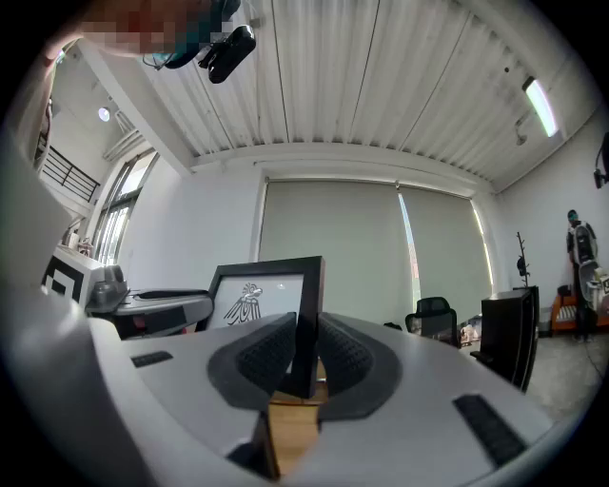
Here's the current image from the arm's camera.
- camera-to-surface at (375,319) distance: 1.4 m
- camera-to-surface at (383,271) distance: 1.5 m
- camera-to-surface at (359,249) distance: 1.6 m
- camera-to-surface at (324,166) distance: 1.7 m
